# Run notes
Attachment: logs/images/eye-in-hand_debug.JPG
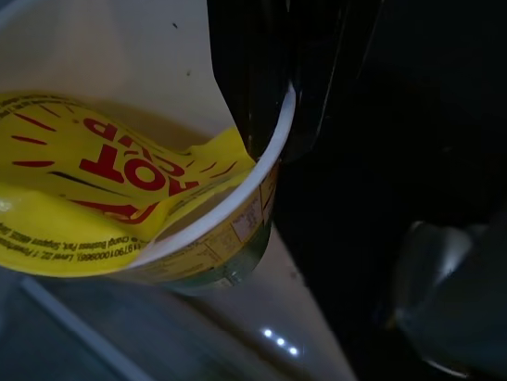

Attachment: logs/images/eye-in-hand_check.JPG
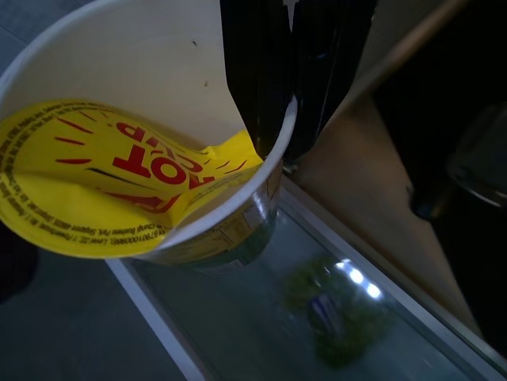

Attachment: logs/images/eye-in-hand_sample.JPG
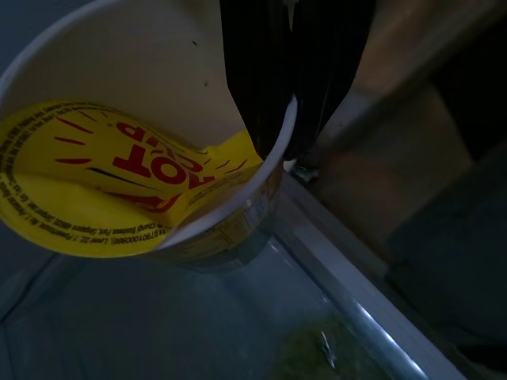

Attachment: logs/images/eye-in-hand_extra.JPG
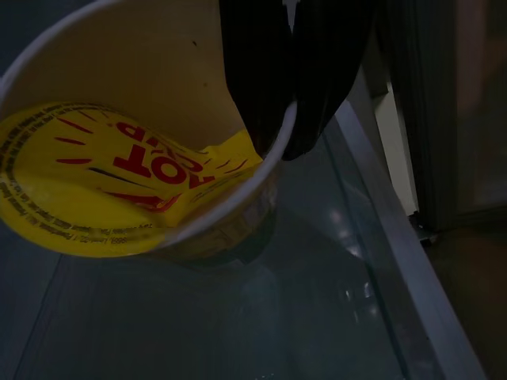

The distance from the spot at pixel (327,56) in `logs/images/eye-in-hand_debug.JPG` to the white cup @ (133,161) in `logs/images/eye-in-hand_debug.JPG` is 2.8 in.
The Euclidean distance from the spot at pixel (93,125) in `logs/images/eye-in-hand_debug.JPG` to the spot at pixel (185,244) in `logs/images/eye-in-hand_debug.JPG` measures 2.4 in.
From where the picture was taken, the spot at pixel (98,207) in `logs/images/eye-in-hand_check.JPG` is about 2.8 in away.
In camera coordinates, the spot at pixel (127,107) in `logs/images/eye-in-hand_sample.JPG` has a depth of 5.0 in.
